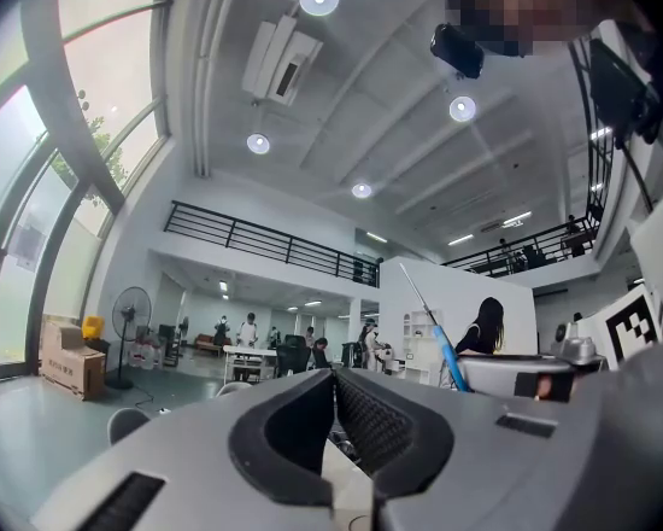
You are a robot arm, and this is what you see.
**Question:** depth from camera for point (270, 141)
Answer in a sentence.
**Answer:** The depth is 4.33 m.

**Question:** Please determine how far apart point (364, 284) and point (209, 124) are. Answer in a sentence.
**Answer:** That's roughly 6.04 m.

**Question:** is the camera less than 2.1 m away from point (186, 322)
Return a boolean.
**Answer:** False

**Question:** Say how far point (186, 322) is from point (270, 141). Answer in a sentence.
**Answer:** They're about 6.26 m apart.

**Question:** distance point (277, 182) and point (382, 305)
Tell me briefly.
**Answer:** Estimated: 4.63 m.

